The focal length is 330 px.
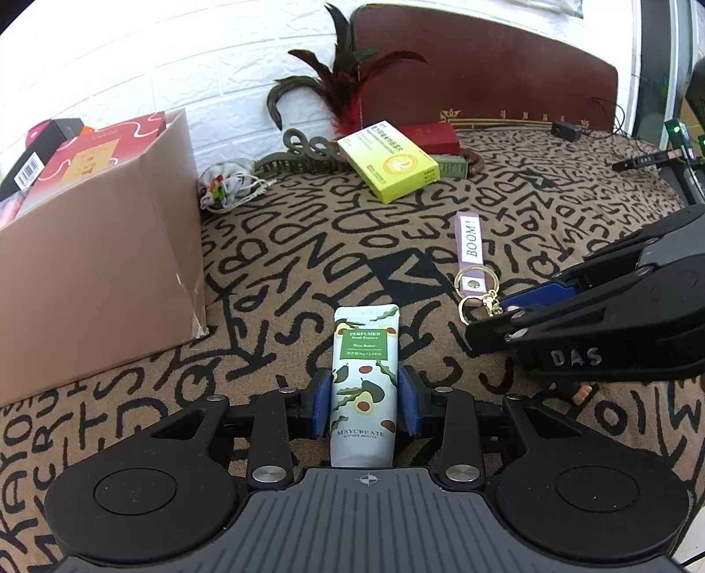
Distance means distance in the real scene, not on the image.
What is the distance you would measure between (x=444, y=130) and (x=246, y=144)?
0.305 metres

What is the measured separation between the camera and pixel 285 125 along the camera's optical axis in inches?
18.30

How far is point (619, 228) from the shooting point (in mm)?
276

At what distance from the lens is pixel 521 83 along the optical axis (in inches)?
21.41

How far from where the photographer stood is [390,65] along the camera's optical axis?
0.435 meters

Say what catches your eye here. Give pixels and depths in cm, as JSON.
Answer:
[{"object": "hand cream tube", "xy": [364, 384], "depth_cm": 13.7}]

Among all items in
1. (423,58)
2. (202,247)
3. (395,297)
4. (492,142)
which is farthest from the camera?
(492,142)

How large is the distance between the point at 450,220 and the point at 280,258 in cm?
15.2

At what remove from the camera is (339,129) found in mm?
487

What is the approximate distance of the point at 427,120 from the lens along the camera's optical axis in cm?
53.6

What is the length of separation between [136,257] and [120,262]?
1.0cm

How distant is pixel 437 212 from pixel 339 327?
0.179 metres

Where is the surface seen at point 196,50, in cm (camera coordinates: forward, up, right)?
(32.9, 36.3, -24.7)

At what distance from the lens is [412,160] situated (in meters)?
0.310

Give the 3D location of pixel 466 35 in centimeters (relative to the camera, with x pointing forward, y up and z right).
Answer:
(44.6, 49.4, 18.9)

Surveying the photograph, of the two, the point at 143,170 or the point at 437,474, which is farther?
the point at 143,170

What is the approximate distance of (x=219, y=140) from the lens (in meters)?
0.435

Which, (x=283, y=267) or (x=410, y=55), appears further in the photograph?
(x=410, y=55)
